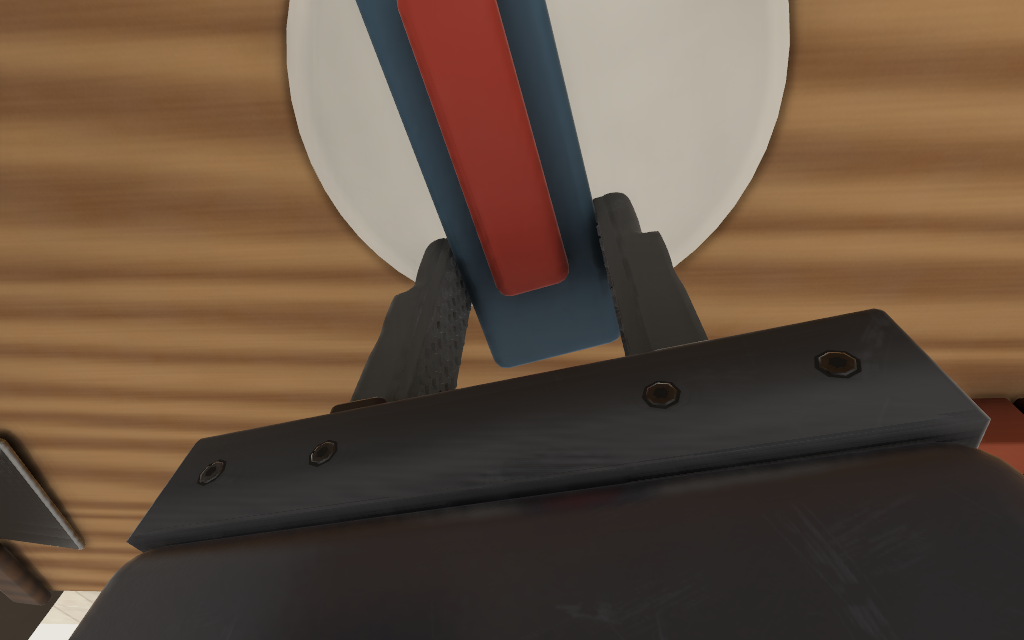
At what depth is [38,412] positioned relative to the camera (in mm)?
473

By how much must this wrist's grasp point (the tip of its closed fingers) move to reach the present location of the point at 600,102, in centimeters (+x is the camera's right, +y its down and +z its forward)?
(4.3, -9.4, 10.3)

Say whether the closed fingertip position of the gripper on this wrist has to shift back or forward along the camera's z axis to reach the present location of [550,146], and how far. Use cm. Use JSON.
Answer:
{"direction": "back", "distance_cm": 2.8}

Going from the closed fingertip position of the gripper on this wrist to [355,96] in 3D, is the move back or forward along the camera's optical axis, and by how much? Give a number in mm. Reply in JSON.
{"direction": "forward", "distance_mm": 108}

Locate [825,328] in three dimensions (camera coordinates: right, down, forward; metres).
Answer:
(0.041, 0.001, 0.061)

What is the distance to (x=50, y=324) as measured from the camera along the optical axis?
1.306 ft

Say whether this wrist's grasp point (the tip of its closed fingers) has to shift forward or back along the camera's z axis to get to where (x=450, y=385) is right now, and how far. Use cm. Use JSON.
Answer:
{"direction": "back", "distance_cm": 3.5}

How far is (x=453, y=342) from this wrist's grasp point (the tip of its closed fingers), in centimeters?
4.5

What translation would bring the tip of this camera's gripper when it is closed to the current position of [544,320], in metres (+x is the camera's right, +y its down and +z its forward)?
(0.004, 0.025, -0.005)

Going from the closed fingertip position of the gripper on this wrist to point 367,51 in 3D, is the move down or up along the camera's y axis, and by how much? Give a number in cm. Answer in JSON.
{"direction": "up", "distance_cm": 11.7}

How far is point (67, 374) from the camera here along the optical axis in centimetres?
43.6

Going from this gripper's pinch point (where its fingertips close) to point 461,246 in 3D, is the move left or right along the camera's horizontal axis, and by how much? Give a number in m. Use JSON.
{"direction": "left", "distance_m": 0.021}

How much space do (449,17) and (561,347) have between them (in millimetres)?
96

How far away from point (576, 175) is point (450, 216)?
0.037 metres

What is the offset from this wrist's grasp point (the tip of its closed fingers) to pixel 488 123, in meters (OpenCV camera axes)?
(-0.012, -0.023, -0.040)

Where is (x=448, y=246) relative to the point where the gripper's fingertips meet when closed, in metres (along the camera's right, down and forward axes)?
(-0.026, 0.002, -0.007)

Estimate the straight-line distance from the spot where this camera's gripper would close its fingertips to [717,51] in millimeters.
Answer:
176

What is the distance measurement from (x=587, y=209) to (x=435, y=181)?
0.143 ft

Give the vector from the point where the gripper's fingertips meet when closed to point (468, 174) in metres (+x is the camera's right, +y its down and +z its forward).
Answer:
(-0.017, -0.012, -0.034)

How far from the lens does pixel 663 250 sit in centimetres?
10.9
